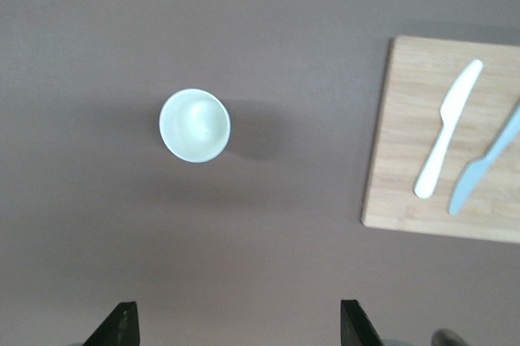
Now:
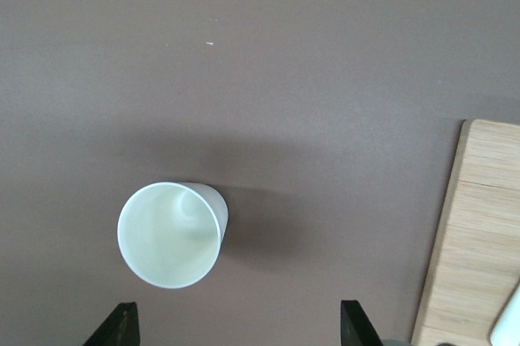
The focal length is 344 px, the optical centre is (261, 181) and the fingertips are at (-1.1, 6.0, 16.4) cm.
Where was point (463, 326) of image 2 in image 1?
[397, 184]
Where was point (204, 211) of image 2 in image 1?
[213, 118]
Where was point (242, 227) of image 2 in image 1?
[241, 129]
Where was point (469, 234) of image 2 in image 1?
[399, 118]
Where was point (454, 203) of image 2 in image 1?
[387, 98]
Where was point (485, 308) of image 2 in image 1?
[411, 169]
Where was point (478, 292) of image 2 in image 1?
[406, 159]
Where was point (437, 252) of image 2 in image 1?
[378, 134]
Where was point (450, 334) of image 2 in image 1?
[389, 190]
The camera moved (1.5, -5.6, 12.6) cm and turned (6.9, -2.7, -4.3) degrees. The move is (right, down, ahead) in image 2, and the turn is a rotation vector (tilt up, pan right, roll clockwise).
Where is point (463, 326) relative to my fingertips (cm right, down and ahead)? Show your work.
Match in image 1: (397, 184)
Lens distortion: small
Corrected for the turn = (397, 184) rotated by (-6.9, 2.7, 4.3) degrees = (415, 237)
Shift in y = 237 - 326 = -89 px
Pixels from centre = 237 - 181 = 56 px
Depth = (focal length * move down - pixels from centre * move ahead) / shift = (344 * (-5.6) - 56 * 12.6) / (-89) = (-1926.4 - 705.6) / (-89) = -2632 / (-89) = 29.6 cm
Right of the camera: about 17.6 cm
Down from the camera: about 12.8 cm
Offset = (right, down, depth) - fingertips = (17.6, 12.8, 29.6) - (-1.1, 6.0, 16.4) = (18.7, 6.8, 13.2) cm
Would closing now pinch that exact spot? no
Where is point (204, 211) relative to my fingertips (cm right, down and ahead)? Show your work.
Match in image 1: (213, 118)
Lens distortion: small
Corrected for the turn = (213, 118) rotated by (-6.9, 2.7, 4.3) degrees = (233, 158)
Shift in y = 158 - 211 = -53 px
Pixels from centre = 158 - 181 = -23 px
Depth = (focal length * move down - pixels from centre * move ahead) / shift = (344 * (-5.6) - (-23) * 12.6) / (-53) = (-1926.4 - (-289.8)) / (-53) = -1636.6 / (-53) = 30.9 cm
Right of the camera = (x - centre x) * depth / focal length = (204 - 261) * 30.9 / 344 = -5.1 cm
Down from the camera = (y - centre y) * depth / focal length = (211 - 181) * 30.9 / 344 = 2.7 cm
Offset = (right, down, depth) - fingertips = (-5.1, 2.7, 30.9) - (-1.1, 6.0, 16.4) = (-4.0, -3.3, 14.5) cm
Would closing now pinch that exact spot? no
